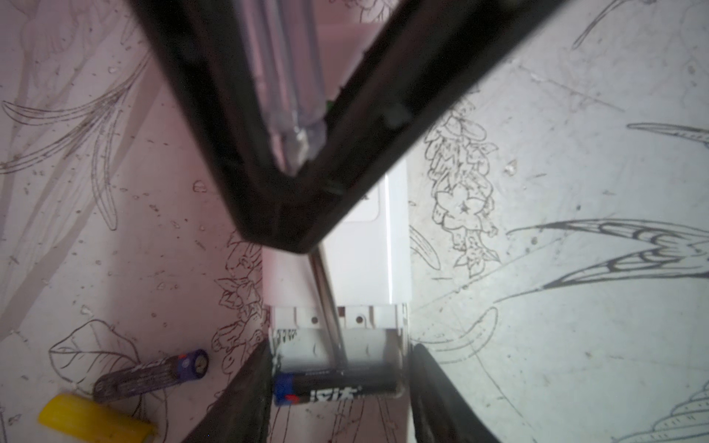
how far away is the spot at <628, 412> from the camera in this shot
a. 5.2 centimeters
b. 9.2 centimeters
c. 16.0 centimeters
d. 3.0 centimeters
b
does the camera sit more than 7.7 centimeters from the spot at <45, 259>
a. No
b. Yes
b
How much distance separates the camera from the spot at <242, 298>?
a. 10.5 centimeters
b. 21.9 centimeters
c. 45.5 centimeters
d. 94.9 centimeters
a
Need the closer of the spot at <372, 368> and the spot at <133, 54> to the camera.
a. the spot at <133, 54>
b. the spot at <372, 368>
b
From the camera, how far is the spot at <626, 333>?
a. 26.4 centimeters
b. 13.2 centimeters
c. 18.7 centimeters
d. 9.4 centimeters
d
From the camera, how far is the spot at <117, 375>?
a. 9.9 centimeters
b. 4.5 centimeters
a
